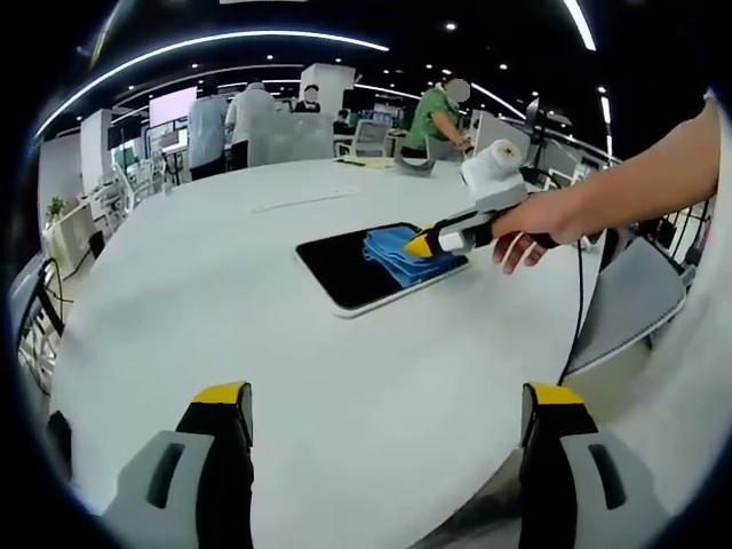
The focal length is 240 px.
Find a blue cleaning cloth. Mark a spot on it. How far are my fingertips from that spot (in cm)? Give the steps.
Where the fingertips would meet: pixel (373, 372), depth ≈ 12.4 cm
Blue cleaning cloth: pixel (384, 245), depth ≈ 35.5 cm
Ahead = object depth − fingertip depth = 35.5 − 12.4 = 23.1 cm
Right of the fingertips ≈ 1.2 cm
Down from the fingertips ≈ -10.1 cm
Distance = √(ahead² + right² + down²) = √(23.1² + 1.2² + (-10.1)²) = 25.2 cm
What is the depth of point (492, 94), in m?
4.178
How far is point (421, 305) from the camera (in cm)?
28.5
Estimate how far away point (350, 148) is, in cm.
273.6
